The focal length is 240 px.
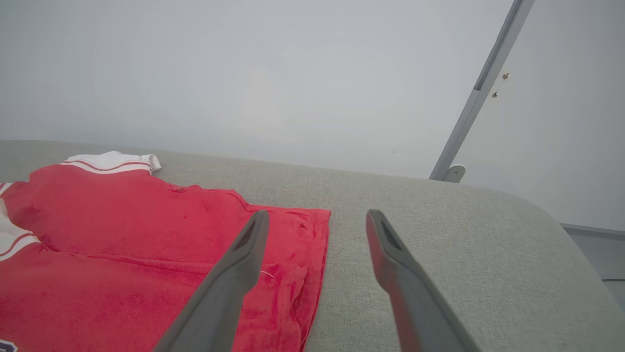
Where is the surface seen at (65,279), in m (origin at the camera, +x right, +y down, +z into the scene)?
(-0.233, 0.099, 0.216)

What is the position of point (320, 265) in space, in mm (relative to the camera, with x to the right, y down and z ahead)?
(8, 94, 249)

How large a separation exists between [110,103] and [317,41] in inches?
17.79

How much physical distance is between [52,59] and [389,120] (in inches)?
26.81

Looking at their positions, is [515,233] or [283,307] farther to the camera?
[515,233]

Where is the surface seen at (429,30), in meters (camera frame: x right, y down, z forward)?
(0.194, -0.238, 0.390)

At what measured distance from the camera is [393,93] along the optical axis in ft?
1.52

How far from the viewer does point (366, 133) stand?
1.703 ft

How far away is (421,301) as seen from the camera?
6.4 centimetres

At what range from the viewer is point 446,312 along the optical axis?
0.06m

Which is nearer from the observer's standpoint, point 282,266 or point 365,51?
point 282,266

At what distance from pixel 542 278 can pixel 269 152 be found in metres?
0.49

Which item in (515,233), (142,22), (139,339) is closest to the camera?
(139,339)

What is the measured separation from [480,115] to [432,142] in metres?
0.13

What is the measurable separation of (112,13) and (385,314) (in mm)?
597

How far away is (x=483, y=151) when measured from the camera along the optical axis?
596 millimetres

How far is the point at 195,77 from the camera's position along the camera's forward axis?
0.46 metres

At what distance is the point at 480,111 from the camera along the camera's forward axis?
0.53m

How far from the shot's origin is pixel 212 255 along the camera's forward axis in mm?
247

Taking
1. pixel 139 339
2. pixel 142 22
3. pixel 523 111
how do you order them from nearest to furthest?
pixel 139 339 < pixel 142 22 < pixel 523 111

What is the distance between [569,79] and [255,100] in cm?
65.1

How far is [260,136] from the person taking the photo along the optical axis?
53.2cm

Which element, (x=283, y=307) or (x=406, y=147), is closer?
(x=283, y=307)
